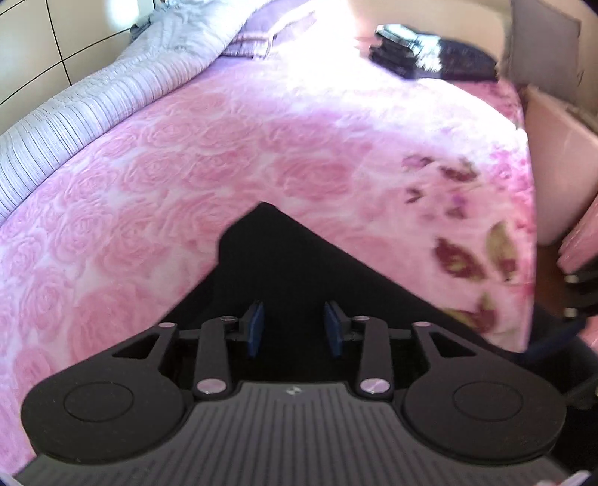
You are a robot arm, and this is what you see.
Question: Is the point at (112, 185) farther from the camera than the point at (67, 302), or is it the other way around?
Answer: the point at (112, 185)

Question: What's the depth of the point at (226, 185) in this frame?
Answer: ~344 mm

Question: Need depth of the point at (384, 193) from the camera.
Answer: ~318 mm

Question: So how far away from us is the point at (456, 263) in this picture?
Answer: ~248 mm

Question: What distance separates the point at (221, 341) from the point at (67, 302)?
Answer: ~299 mm

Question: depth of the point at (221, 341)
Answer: ~83 mm

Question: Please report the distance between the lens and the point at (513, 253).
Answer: ~249 mm

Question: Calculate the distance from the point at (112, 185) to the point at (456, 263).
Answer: ~497 mm

